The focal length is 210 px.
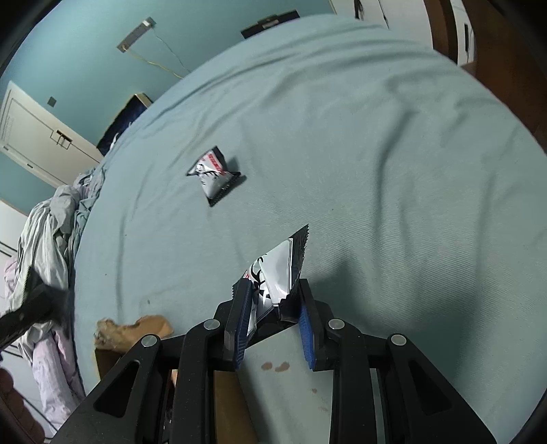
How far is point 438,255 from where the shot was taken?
0.442ft

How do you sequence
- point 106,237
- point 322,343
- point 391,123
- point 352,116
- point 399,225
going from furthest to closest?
point 106,237, point 352,116, point 391,123, point 399,225, point 322,343

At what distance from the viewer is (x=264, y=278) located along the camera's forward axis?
10.5 centimetres

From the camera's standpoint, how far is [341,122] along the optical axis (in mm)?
219

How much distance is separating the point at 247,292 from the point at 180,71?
175.8 cm

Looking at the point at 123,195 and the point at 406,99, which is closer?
the point at 406,99

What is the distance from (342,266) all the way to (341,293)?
0.074 ft

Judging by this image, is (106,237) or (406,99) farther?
(106,237)

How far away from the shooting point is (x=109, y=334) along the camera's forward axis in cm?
14.4

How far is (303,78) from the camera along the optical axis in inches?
11.00

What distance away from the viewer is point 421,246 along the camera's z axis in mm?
144

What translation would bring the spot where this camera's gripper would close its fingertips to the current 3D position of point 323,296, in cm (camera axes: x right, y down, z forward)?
(4.1, 1.8, 3.8)

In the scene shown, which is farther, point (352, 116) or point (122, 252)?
point (122, 252)

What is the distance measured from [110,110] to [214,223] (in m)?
1.876

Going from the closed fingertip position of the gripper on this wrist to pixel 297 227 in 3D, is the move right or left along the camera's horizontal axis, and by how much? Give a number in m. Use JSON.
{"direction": "right", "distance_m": 0.022}

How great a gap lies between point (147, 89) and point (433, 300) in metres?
1.924

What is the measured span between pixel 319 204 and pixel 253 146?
0.131 m

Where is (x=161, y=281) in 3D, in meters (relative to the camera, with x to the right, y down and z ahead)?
(-0.151, 0.068, 0.252)

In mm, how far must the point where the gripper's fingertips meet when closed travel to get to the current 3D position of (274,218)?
98

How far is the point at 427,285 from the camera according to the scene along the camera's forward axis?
13.2 centimetres

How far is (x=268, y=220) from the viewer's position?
216 mm

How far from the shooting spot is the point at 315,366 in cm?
6.0

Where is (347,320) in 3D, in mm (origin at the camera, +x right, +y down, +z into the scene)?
(60, 71, 152)

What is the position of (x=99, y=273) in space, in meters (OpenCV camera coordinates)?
(-0.395, 0.094, 0.355)

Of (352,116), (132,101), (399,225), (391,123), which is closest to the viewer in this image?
(399,225)

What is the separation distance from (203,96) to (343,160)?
41.3cm

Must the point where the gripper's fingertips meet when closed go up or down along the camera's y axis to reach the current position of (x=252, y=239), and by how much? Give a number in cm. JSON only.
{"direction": "up", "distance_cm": 2.9}
